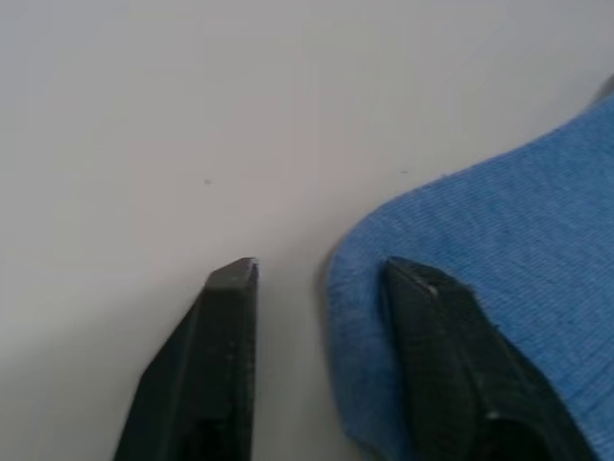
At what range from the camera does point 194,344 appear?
0.218ft

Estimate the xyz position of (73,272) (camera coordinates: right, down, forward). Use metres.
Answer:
(-0.049, 0.009, 0.095)

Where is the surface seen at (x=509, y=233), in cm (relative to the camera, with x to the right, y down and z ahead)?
(4.9, 0.1, 11.5)

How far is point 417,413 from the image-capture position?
0.08m

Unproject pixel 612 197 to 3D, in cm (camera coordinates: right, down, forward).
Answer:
(8.2, -0.9, 12.9)

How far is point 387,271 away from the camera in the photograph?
93 mm

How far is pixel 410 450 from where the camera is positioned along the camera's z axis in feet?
0.27

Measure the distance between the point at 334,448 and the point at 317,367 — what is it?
0.02 meters

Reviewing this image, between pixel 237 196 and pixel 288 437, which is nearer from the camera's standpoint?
pixel 288 437

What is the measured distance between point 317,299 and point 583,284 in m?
0.06

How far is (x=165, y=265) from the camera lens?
100mm

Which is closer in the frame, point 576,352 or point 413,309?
point 413,309

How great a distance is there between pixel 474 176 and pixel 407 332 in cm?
5.5

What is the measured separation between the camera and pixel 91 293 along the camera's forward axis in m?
0.09

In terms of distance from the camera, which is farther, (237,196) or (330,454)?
(237,196)

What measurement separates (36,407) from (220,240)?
49 mm

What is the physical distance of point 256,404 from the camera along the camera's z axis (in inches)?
3.49

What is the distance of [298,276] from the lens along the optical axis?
105 millimetres

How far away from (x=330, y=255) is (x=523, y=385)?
54 millimetres

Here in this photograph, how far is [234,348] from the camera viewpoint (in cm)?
6.6
